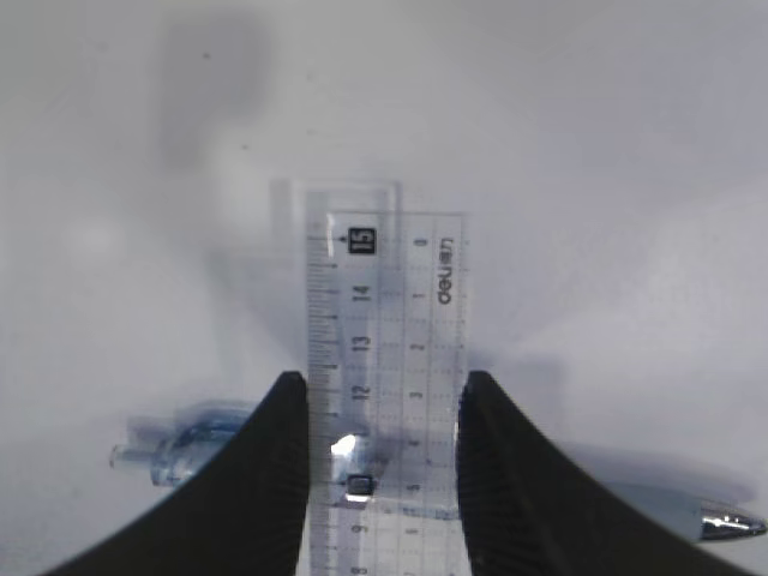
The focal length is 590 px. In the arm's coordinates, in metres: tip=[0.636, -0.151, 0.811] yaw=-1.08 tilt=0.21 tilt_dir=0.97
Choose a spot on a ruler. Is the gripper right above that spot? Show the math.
Ruler: pixel (384, 275)
Where the gripper would land: (385, 364)
Offset right in the image ≈ -0.001 m
Offset up in the image ≈ 0.020 m
Image right, in the arm's axes = (cos(yaw), sin(yaw)) = (cos(-1.08), sin(-1.08)) = (0.471, -0.882)
Image up, in the arm's axes = (-sin(yaw), cos(yaw)) = (0.882, 0.471)
Move = offset right × image right + offset up × image up = -0.001 × (0.471, -0.882) + 0.020 × (0.882, 0.471) = (0.017, 0.010) m
New position = tip + move = (0.636, -0.151) + (0.017, 0.010) = (0.653, -0.141) m
Length of the move = √(0.017² + 0.010²) = 0.01972 m
Lined up (within 0.02 m)? 0.01972 < 0.02, so yes
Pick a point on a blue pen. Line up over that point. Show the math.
Blue pen: pixel (192, 438)
Where the gripper would land: (385, 364)
Offset right in the image ≈ -0.047 m
Offset up in the image ≈ -0.022 m
Image right, in the arm's axes = (cos(yaw), sin(yaw)) = (cos(-1.08), sin(-1.08)) = (0.471, -0.882)
Image up, in the arm's axes = (-sin(yaw), cos(yaw)) = (0.882, 0.471)
Move = offset right × image right + offset up × image up = -0.047 × (0.471, -0.882) + (-0.022) × (0.882, 0.471) = (-0.042, 0.031) m
New position = tip + move = (0.636, -0.151) + (-0.042, 0.031) = (0.594, -0.120) m
Length of the move = √((-0.042)² + 0.031²) = 0.052 m
Already lined up (within 0.02 m)? 0.052 ≥ 0.02, so no
